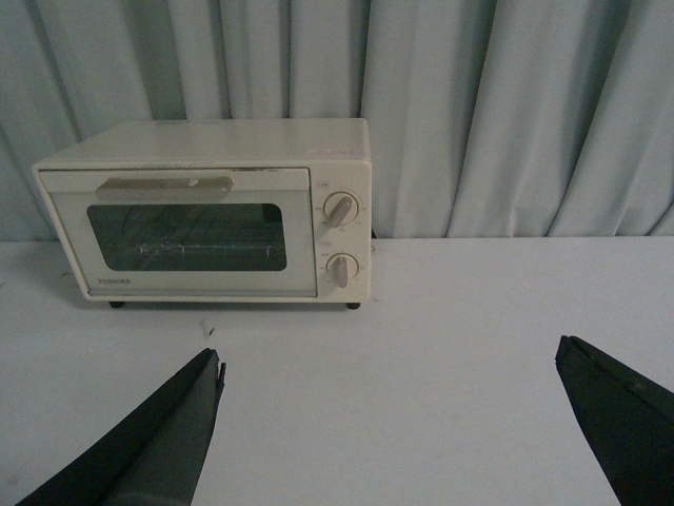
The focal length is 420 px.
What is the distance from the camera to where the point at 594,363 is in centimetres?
8.7

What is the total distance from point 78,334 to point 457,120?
1.742 feet

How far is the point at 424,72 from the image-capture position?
1.606 ft

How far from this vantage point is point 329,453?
36.7 cm

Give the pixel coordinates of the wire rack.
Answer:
[205, 251]

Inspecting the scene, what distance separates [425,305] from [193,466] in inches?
19.31

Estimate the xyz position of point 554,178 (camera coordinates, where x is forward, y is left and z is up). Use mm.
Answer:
(576, -300, 110)

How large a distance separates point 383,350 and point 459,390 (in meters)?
0.093

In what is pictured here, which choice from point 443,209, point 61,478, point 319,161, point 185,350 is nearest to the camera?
point 61,478

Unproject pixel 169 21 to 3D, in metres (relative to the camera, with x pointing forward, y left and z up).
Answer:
(0.478, 0.194, 0.272)

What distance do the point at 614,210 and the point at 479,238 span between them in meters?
0.187

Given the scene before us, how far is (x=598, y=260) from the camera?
642 millimetres

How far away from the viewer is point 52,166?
407mm

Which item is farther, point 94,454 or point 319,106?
point 319,106

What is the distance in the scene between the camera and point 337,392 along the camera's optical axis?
42.6 cm

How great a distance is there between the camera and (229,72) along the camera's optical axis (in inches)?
19.33

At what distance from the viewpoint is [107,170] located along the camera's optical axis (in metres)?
0.410

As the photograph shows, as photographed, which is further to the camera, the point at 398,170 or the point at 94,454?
the point at 398,170
